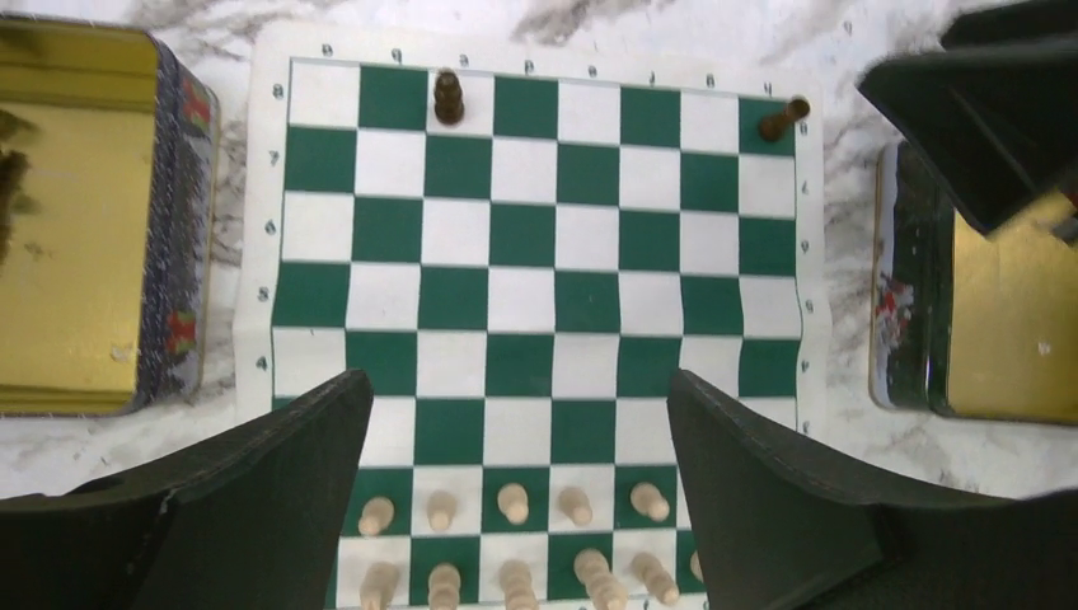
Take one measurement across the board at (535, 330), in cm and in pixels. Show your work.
Real span ≈ 33.4 cm
Edge pixels: (238, 309), (826, 351)
Apparent span = √((826 − 238)² + (351 − 309)²) = 589 px
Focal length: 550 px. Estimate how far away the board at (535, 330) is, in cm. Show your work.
Depth = focal length × real span / apparent span = 550 × 33.4 / 589 = 31.2 cm
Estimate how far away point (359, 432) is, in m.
0.14
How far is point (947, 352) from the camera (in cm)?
28.7
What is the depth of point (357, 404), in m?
0.14
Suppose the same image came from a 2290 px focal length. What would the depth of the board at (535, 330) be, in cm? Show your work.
Depth = focal length × real span / apparent span = 2290 × 33.4 / 589 = 129.9 cm
